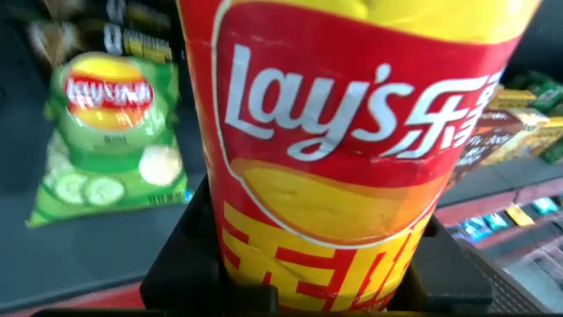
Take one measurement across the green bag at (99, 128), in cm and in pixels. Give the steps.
Real size: about 15.6 cm
Edges: (92, 53), (108, 212)
Size in the image = sqrt((108 - 92)^2 + (212 - 53)^2) = 160 px
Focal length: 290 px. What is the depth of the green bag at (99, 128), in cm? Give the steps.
Distance = focal length * real size / size in the image = 290 * 15.6 / 160 = 28.3 cm
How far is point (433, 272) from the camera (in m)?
0.07
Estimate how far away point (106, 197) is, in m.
0.29
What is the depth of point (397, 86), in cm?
4.4
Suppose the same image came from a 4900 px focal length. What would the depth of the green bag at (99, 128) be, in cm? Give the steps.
Distance = focal length * real size / size in the image = 4900 * 15.6 / 160 = 477.8 cm
